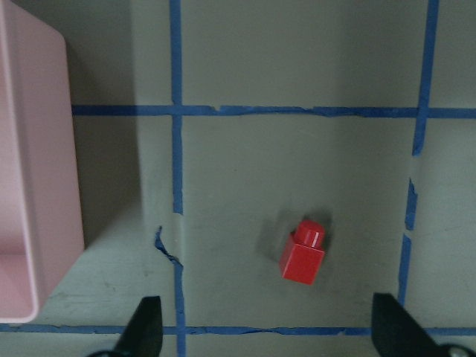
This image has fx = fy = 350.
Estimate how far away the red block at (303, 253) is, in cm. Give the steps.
Actual size ≈ 6.0 cm
Opposite edges: (293, 280), (316, 222)
Size in pixels = √((316 − 293)² + (280 − 222)²) = 62 px
Distance = focal length × actual size ÷ size in pixels = 350 × 6.0 ÷ 62 = 33.9 cm
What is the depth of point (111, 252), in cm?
36.2
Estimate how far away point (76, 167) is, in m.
0.338
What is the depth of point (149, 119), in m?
0.334
